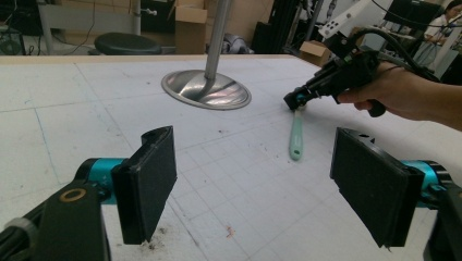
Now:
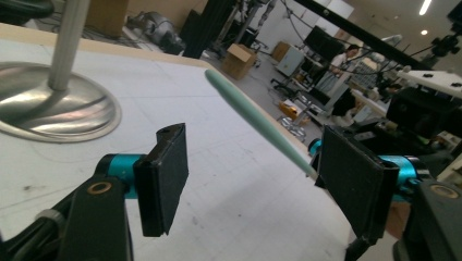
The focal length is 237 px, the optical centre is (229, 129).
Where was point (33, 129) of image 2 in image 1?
[206, 103]
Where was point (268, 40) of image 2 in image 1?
hidden
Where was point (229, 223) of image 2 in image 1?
hidden
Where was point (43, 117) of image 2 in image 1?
[207, 96]
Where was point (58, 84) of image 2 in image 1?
[211, 75]
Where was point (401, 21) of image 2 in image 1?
out of view
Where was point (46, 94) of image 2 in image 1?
[203, 82]
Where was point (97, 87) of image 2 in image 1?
[228, 77]
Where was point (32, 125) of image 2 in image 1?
[204, 100]
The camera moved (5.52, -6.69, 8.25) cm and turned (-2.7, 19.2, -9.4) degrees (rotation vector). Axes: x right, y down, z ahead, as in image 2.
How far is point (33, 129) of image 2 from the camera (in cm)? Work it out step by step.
Same point in image 1: (206, 103)
Lens distortion: small
Corrected for the turn = (206, 103) rotated by (2.7, -19.2, 9.4) degrees = (126, 78)
Shift in x = 126 - 33 = 93 px
Pixels from centre = 126 - 229 = -103 px
Depth = (focal length × move right - pixels from centre × move ahead) / shift = (237 × 5.52 - (-103) × 8.25) / 93 = (1308.24 - (-849.75)) / 93 = 2157.99 / 93 = 23.2 cm
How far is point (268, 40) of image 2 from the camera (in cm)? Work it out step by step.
Same point in image 1: hidden, so can't triangulate
Estimated depth ≈ 396.2 cm
